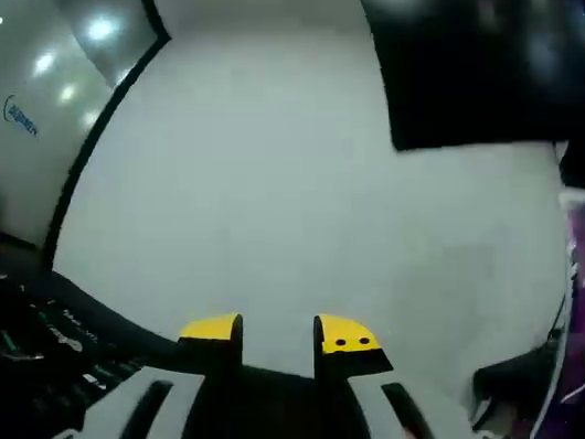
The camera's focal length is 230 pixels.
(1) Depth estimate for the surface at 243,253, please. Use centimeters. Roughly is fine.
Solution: 71
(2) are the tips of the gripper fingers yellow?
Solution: yes, both fingertips are yellow.
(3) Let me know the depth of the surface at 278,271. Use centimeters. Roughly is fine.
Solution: 70
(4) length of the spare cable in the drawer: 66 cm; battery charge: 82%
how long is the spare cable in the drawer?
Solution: 66 cm
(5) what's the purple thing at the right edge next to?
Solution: the pale wall
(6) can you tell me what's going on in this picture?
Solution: a gripper with two yellow-tipped fingers points at a big pale surface, with a black panel at the top right and dark clutter at the lower left.
